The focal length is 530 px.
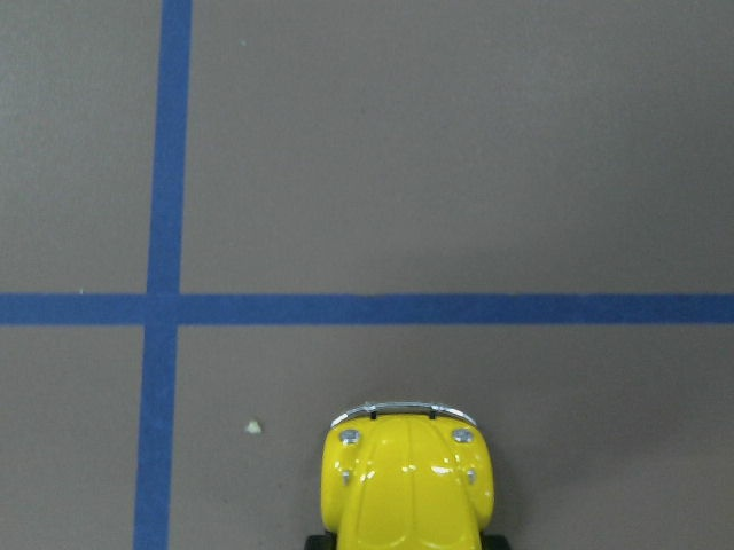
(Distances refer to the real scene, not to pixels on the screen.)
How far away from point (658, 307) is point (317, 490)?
0.125 meters

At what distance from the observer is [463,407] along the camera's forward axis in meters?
0.168

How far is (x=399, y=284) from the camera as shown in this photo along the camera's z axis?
0.173 meters

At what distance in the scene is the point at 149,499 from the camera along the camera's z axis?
16.0 centimetres

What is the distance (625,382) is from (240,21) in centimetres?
17.7

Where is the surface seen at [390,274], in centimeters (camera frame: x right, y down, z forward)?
(0.8, -0.1, 17.3)

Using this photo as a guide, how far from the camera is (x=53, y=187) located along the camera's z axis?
172 mm

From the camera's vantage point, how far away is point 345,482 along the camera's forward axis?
0.446 ft

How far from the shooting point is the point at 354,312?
0.171m

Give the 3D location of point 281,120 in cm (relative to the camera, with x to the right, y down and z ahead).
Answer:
(-2.9, -5.3, 17.9)

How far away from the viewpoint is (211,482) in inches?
6.34

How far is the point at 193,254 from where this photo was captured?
17.1cm

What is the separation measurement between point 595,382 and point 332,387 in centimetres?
8.5

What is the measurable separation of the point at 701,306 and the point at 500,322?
6.8 cm

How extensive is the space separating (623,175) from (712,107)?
0.143ft

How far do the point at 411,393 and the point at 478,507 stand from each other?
1.69 inches

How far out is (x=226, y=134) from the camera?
178 mm

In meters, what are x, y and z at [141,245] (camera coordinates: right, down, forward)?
(-0.072, -0.010, 0.171)
